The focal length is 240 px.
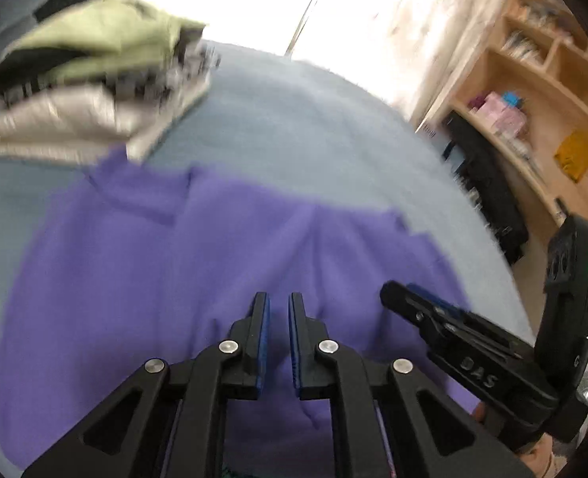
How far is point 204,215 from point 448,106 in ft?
5.298

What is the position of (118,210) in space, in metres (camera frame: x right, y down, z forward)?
(-0.165, -0.027, 0.187)

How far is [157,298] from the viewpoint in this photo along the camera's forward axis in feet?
0.539

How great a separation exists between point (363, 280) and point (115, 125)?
0.315 m

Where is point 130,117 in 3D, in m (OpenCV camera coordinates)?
(-0.185, -0.140, 0.211)

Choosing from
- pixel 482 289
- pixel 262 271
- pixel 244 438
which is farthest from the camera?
pixel 482 289

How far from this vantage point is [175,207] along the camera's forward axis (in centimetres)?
21.1

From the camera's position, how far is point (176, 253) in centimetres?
18.5

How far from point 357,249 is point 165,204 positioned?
0.662ft

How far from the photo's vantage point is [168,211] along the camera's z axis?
0.675ft

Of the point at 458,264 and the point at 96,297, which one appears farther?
the point at 458,264

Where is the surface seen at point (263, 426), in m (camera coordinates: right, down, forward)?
(-0.019, 0.131, 0.134)

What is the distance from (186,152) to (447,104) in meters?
1.554

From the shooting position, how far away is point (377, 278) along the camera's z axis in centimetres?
24.6

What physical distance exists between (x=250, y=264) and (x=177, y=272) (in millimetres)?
61

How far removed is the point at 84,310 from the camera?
13.4cm

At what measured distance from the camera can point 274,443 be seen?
13.0cm

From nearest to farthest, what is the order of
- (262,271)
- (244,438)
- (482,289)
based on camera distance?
(244,438) → (262,271) → (482,289)

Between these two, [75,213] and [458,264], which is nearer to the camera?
[75,213]

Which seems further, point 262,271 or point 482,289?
point 482,289

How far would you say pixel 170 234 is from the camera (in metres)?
0.192

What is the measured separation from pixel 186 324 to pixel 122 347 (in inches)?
2.19

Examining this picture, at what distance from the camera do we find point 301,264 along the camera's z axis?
22.1 cm
